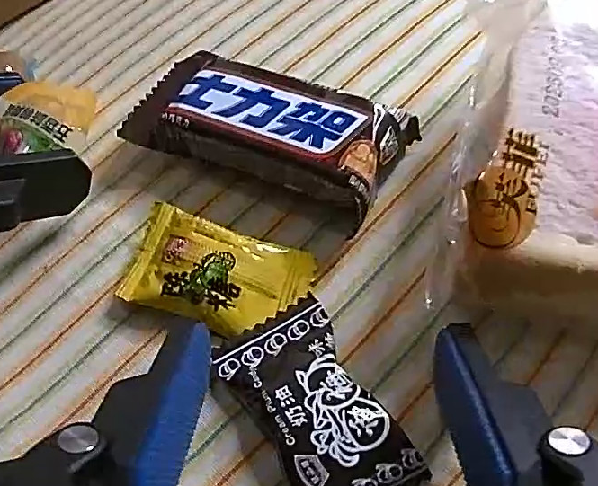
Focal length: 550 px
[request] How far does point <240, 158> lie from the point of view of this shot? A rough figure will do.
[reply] 14 cm.
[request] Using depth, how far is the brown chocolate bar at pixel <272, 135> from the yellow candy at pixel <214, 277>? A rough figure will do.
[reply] 4 cm.
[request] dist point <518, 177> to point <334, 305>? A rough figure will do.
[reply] 5 cm.
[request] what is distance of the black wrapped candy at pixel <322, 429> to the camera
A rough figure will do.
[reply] 11 cm.
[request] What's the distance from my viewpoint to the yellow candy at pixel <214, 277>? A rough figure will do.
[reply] 13 cm.
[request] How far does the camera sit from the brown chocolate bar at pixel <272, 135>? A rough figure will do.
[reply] 14 cm.
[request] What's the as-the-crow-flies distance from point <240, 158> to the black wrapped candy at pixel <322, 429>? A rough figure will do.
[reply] 7 cm.
